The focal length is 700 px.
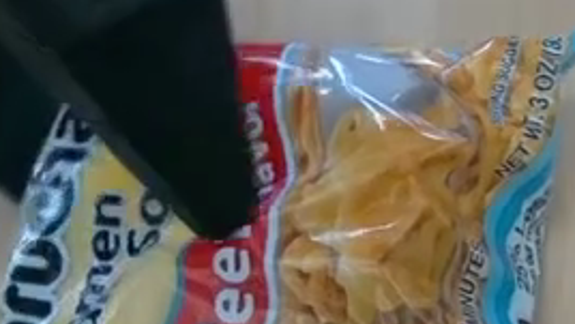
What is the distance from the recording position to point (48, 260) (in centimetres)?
12.4

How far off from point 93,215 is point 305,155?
39mm

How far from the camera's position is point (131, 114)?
10.2 cm

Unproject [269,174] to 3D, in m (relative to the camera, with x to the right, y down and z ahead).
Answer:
(-0.003, 0.002, 0.114)

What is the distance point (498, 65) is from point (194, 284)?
0.199 feet

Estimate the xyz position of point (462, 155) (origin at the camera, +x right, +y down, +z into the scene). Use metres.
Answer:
(0.027, -0.001, 0.106)

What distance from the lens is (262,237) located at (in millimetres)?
110

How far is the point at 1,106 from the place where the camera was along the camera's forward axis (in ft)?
0.533

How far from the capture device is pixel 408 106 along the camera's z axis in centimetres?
11.2

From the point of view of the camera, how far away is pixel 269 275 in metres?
0.107

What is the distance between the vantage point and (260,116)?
0.384ft

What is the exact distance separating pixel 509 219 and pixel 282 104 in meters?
0.041

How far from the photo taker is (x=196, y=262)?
11.3 centimetres

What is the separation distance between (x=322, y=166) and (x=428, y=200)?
18mm

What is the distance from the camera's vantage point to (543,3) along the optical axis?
133mm

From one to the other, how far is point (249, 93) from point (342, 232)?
0.029m

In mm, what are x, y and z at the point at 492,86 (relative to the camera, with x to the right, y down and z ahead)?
(33, -12, 112)
